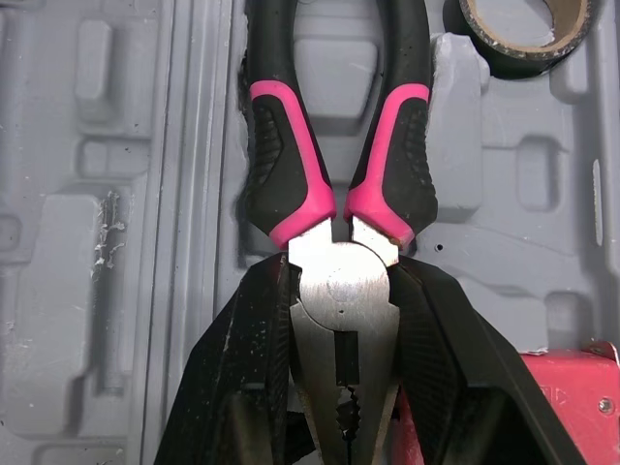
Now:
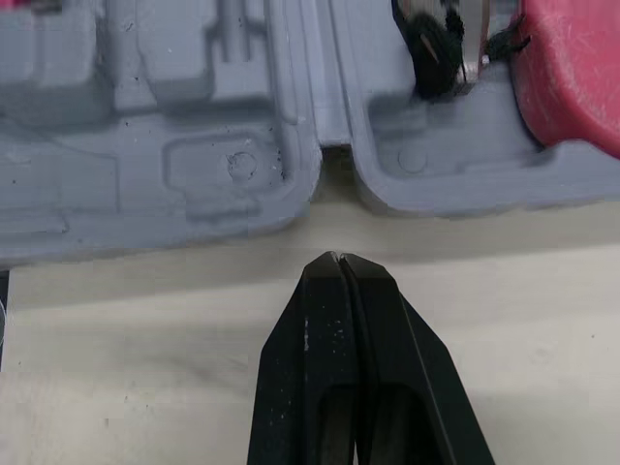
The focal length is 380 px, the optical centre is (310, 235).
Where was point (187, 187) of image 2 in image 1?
out of view
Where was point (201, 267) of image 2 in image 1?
out of view
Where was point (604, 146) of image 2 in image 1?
out of view
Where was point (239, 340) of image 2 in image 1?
out of view
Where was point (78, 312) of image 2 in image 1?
out of view
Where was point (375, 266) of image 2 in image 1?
on the gripper
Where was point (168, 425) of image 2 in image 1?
out of view
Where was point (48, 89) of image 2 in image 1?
out of view
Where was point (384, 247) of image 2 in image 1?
out of view
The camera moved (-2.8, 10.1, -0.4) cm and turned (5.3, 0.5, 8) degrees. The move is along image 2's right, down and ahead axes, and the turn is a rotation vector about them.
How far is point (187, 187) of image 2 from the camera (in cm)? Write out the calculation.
Match in image 1: out of view, so can't triangulate
Depth ≈ 10.1 cm
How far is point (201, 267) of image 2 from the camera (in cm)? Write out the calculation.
Match in image 1: out of view, so can't triangulate
Depth ≈ 10.7 cm
